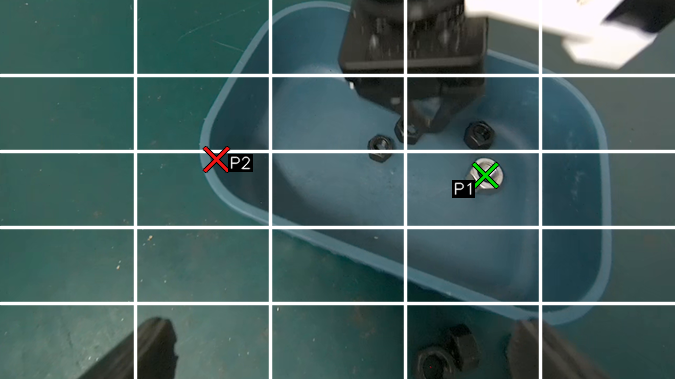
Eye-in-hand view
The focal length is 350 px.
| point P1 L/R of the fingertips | right |
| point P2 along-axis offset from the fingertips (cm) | 13.1 |
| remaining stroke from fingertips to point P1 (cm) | 17.8 |
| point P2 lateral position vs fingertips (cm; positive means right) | -7.7 |
